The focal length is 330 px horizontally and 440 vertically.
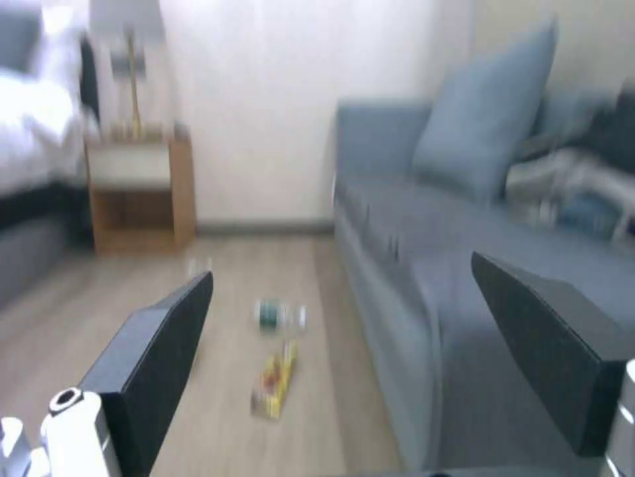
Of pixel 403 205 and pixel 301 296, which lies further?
pixel 301 296

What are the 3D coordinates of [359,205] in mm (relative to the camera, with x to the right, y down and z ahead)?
(128, -67, 995)

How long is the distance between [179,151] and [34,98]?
22.31 inches

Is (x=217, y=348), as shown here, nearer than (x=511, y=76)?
Yes

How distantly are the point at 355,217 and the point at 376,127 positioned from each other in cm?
82.0

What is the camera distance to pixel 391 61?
183.1cm

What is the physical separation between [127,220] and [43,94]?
65.8cm

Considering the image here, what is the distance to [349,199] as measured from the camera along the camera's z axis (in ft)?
3.75

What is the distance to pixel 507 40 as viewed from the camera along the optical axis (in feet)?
5.00

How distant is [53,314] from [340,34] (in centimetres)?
161.0

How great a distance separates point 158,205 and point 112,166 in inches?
12.82

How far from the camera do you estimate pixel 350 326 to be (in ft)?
3.53

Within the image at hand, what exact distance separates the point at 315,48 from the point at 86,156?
1202mm

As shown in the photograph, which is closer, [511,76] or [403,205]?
[403,205]

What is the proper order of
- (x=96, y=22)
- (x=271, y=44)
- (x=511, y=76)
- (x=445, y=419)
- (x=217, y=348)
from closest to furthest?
(x=445, y=419) → (x=217, y=348) → (x=511, y=76) → (x=96, y=22) → (x=271, y=44)

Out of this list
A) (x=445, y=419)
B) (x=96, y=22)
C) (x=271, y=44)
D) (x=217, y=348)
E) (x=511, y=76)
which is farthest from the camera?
(x=271, y=44)

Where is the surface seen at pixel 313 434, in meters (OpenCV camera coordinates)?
(-0.009, 0.320, 0.693)

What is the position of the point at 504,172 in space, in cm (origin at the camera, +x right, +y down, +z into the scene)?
(63.7, -15.9, 110.2)

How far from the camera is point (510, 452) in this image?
1.440ft

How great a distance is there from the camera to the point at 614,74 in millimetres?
1016

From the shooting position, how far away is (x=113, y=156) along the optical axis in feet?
4.91

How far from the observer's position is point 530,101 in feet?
3.57

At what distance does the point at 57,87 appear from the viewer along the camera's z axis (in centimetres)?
152.9
